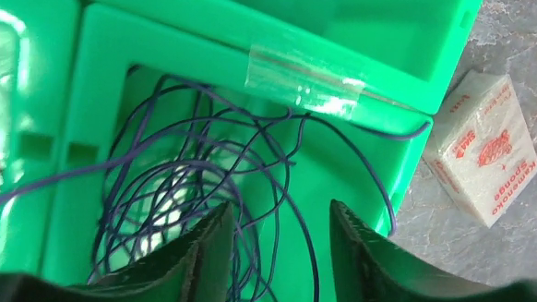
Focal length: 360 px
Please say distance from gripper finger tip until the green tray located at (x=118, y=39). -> approximately 91 millimeters
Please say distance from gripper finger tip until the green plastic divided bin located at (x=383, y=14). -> approximately 94 millimeters
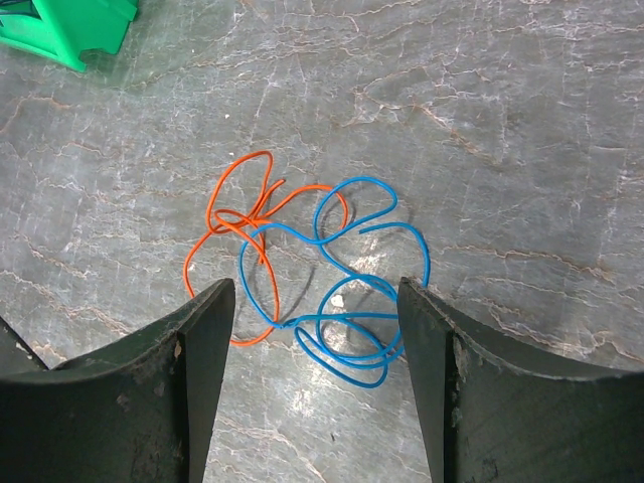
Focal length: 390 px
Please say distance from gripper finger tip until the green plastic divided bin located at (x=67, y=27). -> approximately 259 millimeters
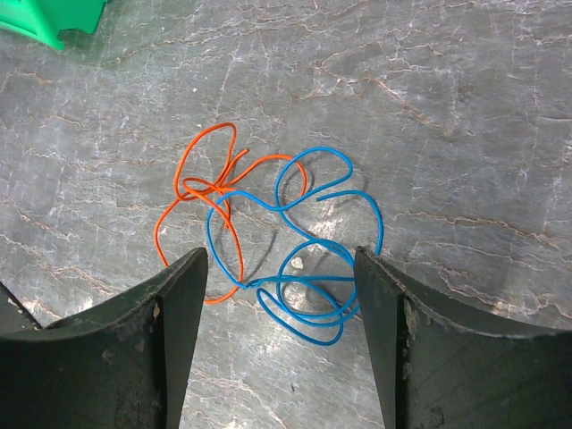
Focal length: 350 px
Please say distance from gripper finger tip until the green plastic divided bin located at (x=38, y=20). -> approximately 253 millimeters
